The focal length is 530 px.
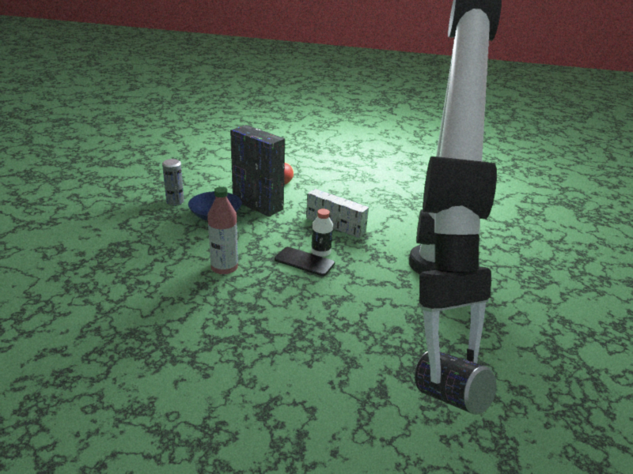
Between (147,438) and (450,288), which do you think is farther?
(147,438)

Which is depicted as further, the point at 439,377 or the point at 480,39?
the point at 480,39

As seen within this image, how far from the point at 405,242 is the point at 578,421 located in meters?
0.649

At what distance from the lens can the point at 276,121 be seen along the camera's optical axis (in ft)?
7.504

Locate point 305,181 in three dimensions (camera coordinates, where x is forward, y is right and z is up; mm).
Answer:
(1788, -39, 189)

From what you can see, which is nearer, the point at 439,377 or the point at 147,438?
the point at 439,377

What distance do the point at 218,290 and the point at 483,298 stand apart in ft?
2.129

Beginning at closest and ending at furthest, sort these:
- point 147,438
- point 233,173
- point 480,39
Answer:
point 147,438
point 480,39
point 233,173

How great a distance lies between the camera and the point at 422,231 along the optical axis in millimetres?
1292

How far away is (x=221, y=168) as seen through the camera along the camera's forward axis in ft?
6.038

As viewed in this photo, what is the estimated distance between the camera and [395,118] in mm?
2397

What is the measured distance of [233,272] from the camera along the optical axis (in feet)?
4.326

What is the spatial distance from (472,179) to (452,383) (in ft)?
1.012

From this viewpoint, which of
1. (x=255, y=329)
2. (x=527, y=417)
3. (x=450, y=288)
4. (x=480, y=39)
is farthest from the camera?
(x=255, y=329)

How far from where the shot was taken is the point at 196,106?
2.404 meters

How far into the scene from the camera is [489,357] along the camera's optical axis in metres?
1.106

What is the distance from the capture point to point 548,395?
3.361ft

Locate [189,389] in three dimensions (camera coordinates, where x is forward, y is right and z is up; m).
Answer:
(0.991, -0.238, -0.286)

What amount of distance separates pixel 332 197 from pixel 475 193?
762mm

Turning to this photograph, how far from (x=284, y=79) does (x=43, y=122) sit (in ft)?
4.095

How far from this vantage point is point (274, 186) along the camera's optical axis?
1.531 metres

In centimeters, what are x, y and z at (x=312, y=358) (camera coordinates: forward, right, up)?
(107.7, -0.9, -24.7)

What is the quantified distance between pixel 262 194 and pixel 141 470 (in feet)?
2.850
